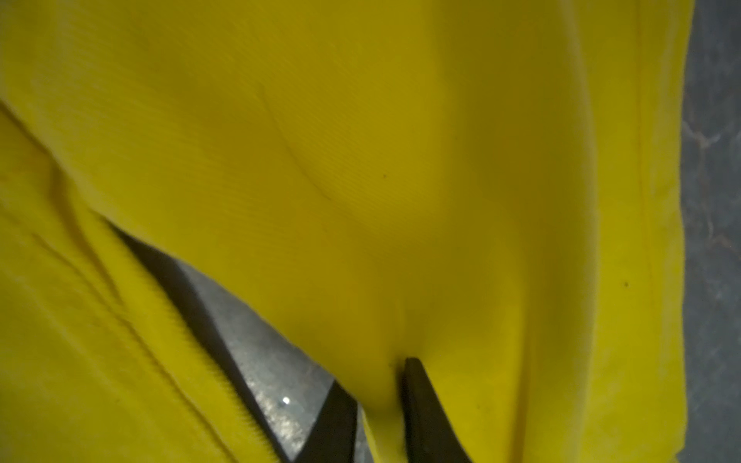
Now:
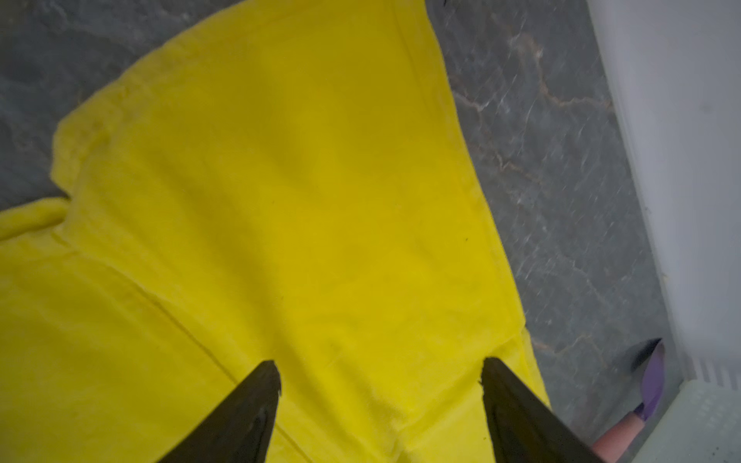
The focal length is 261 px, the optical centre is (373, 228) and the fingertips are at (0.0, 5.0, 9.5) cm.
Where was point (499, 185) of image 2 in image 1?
[698, 268]
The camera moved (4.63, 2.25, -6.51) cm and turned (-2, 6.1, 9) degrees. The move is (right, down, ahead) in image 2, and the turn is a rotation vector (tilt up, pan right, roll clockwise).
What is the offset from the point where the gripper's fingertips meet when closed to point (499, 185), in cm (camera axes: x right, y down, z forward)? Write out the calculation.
Same point in image 1: (698, 268)
Lens distortion: small
With the camera's turn undone = (698, 268) rotated by (2, -6.1, -9) degrees = (636, 211)
Parallax in x = 636 - 499 = 137 px
Pixels from centre = 636 - 373 = 263 px
Depth = (focal length · move right - pixels from centre · move ahead) / parallax = (261 · 4.63 - 263 · (-6.51)) / 137 = (1208.43 - (-1712.13)) / 137 = 2920.56 / 137 = 21.3 cm
Right of the camera ≈ 10.2 cm
Down from the camera ≈ -3.3 cm
Offset = (right, down, depth) - fingertips = (10.2, -3.3, 21.3) - (0.0, 5.0, 9.5) = (10.2, -8.3, 11.8) cm
Would closing now pinch that exact spot? no
